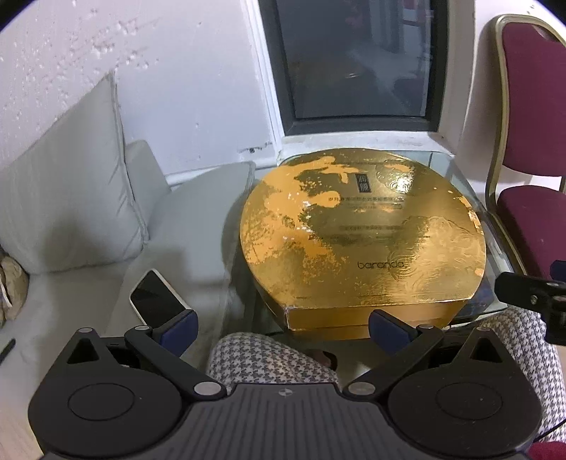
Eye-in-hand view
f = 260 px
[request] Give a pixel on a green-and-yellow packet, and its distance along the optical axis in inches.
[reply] not visible
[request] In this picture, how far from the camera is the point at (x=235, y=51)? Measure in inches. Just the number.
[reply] 17.3
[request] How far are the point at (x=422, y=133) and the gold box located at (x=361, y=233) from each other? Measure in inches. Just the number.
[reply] 22.6
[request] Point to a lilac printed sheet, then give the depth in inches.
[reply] not in the image
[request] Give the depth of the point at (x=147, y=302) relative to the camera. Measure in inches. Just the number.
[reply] 16.3
